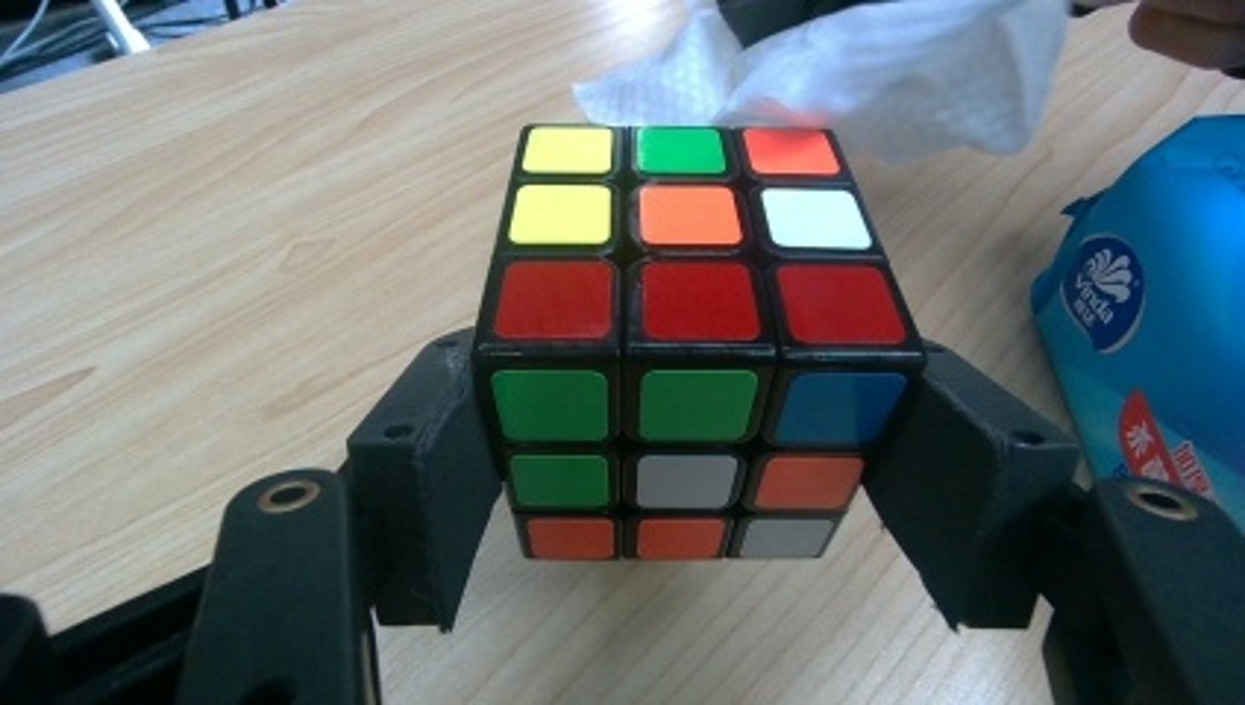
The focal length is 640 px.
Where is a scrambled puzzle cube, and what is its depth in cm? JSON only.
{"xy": [697, 356], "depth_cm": 7.2}
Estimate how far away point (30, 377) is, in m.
0.199
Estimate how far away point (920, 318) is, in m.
0.213
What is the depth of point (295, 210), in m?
0.246
